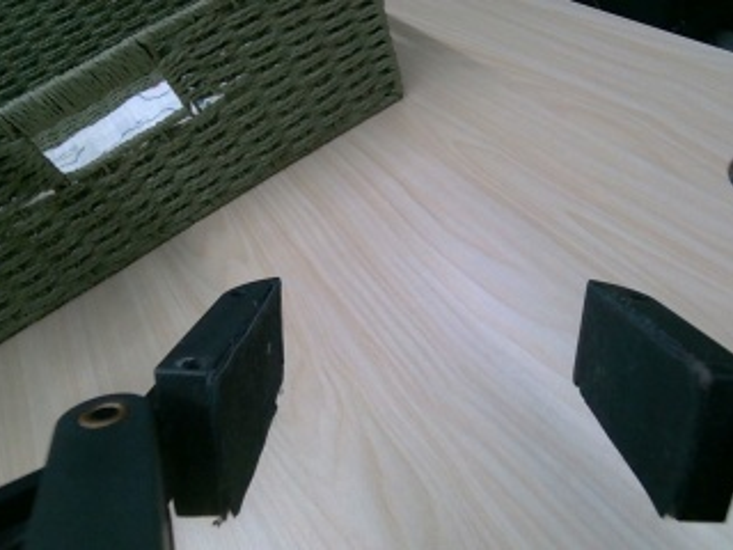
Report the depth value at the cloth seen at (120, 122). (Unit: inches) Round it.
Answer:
About 17in from the camera.
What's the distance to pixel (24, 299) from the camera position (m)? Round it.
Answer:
0.33m or so.
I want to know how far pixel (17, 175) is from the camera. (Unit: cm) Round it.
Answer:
Close to 28cm.
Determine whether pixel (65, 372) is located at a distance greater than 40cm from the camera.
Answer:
No
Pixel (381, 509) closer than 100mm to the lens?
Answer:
No
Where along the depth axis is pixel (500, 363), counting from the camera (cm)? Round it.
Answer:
Approximately 24cm.
